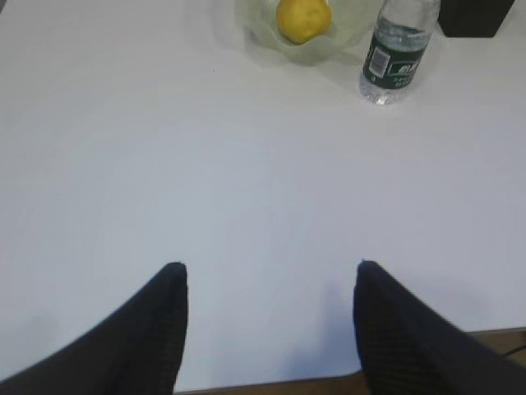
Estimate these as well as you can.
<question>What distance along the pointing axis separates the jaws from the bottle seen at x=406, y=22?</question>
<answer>~34.5 centimeters.</answer>
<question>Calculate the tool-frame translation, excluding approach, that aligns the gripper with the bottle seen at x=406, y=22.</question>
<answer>14.1 centimeters to the right / 7.7 centimeters up.</answer>
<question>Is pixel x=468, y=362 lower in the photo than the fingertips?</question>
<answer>Yes.</answer>
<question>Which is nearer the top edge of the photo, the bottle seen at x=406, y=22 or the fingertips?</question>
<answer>The bottle seen at x=406, y=22.</answer>
